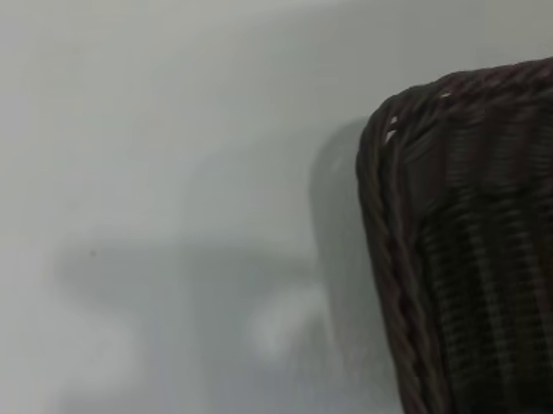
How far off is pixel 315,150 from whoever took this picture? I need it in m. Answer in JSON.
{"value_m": 0.459}
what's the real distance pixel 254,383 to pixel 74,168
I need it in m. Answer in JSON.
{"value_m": 0.136}
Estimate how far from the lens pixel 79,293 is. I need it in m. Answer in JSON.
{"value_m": 0.443}
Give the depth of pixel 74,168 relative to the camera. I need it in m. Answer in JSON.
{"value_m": 0.452}
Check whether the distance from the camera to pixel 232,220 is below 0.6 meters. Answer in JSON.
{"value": true}
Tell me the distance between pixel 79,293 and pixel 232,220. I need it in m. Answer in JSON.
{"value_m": 0.081}
